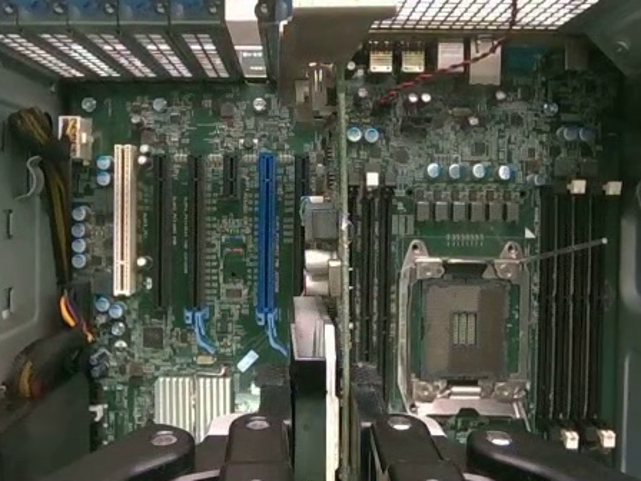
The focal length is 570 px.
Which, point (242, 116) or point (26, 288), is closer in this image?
point (26, 288)

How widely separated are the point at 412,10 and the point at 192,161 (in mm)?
145

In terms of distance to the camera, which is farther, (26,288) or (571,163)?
(571,163)

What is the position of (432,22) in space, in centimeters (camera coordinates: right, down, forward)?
(5.6, -10.9, 27.9)

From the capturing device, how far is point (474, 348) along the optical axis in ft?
1.100

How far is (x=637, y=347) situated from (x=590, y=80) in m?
0.154

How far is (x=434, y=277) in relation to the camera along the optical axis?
0.330 metres

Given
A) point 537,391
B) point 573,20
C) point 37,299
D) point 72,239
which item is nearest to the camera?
point 573,20

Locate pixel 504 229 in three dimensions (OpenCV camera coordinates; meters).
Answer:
(0.106, -0.007, 0.333)

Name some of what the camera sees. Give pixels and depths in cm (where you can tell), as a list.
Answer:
- motherboard [203, 145]: 32.1 cm
- gpu [334, 287]

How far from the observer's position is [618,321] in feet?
1.121

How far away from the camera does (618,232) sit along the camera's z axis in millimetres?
337

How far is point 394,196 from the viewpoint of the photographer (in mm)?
328

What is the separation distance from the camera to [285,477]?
0.311 feet

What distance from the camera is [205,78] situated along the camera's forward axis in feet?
1.017

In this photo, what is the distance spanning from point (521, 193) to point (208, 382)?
211 mm

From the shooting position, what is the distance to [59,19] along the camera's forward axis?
21.0cm

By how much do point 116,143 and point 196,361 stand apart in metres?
0.134
